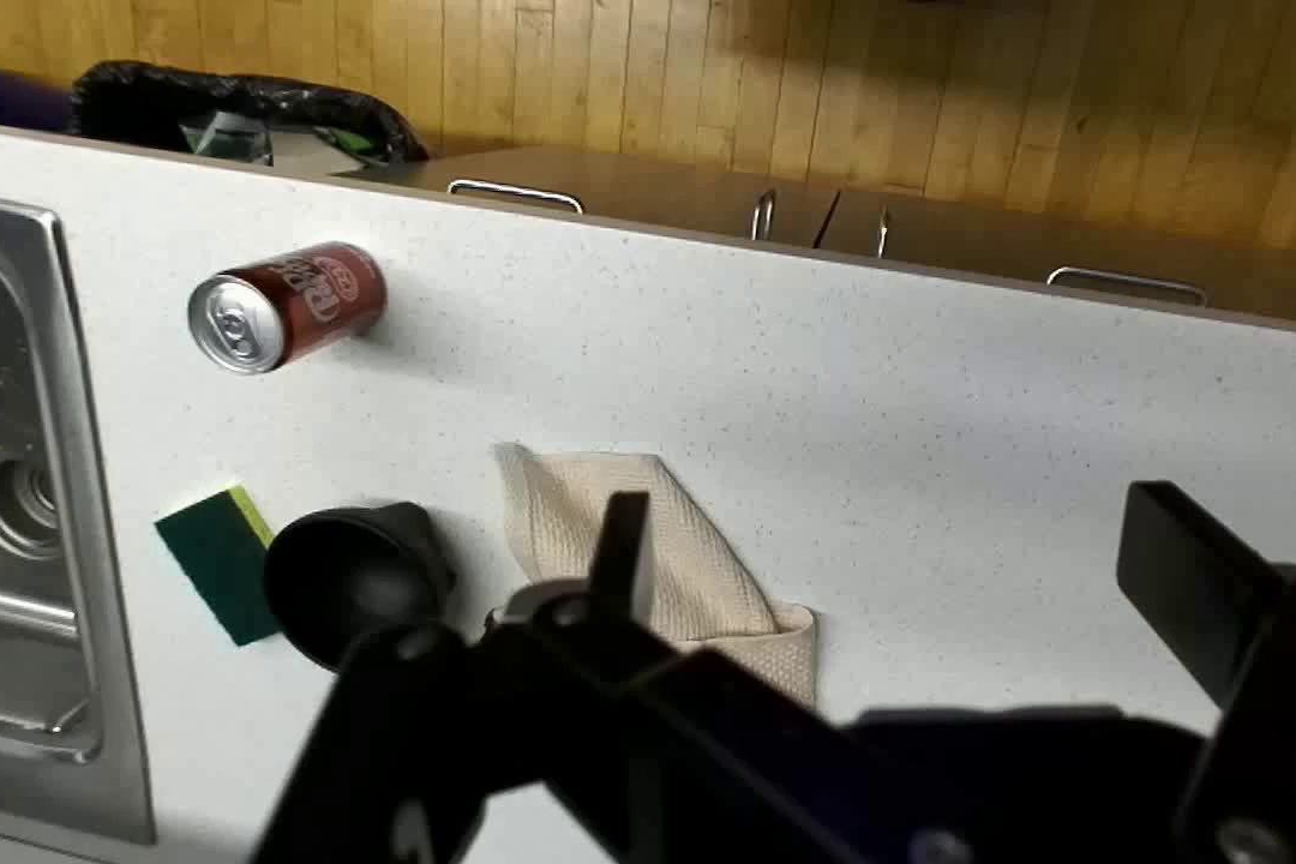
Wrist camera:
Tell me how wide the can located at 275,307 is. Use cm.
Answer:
5.3 cm
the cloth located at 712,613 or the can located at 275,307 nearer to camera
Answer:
the can
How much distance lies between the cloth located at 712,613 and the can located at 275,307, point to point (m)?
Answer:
0.317 m
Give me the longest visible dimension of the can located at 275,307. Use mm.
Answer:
111 mm
